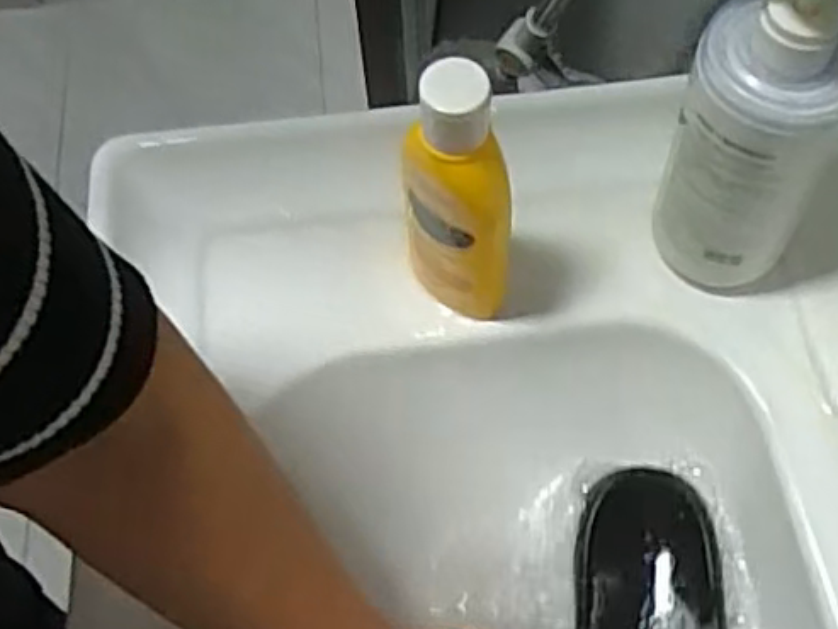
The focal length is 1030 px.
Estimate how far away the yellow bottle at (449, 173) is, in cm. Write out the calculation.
Opposite edges: (444, 56), (468, 318)
True span ≈ 13.5 cm
Apparent span = √((468 - 444)² + (318 - 56)²) = 263 px
Distance = focal length · true span / apparent span = 1030 · 13.5 / 263 = 52.9 cm
